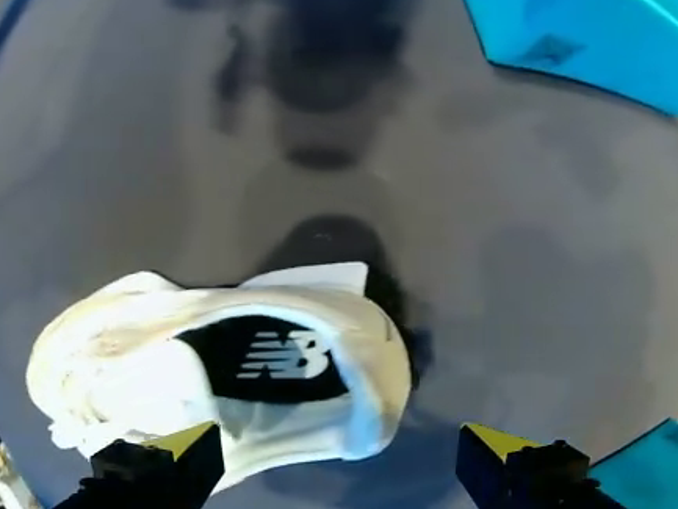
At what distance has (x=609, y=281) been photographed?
0.225 meters

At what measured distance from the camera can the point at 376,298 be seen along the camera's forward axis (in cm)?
21.9

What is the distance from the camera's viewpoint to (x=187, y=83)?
0.209 m

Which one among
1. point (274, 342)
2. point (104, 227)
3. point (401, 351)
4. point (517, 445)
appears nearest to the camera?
point (517, 445)

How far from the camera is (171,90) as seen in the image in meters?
0.208

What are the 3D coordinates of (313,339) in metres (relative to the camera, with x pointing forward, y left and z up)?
(0.175, 0.014, -0.046)

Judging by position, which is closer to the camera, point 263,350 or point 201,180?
point 263,350

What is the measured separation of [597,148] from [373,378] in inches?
11.25

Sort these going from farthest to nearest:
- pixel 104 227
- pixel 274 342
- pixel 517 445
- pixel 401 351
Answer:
pixel 104 227, pixel 274 342, pixel 401 351, pixel 517 445

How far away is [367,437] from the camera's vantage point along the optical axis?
0.104 metres

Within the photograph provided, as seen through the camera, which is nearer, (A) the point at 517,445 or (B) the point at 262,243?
(A) the point at 517,445

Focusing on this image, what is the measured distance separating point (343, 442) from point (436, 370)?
12.1cm

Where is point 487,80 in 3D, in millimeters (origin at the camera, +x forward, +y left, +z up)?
(214, -113, 141)

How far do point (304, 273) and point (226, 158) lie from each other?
9.7 centimetres

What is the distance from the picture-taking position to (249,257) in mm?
216

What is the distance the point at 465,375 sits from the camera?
22.4 centimetres

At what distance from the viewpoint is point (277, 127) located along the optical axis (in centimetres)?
21.2

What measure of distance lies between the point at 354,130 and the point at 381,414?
178 mm

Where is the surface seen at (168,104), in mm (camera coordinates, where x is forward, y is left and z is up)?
(209, 127, 119)

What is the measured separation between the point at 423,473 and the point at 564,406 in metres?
0.147

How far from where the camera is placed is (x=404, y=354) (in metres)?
0.135

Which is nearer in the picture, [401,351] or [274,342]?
[401,351]

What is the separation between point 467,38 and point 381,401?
26.9cm
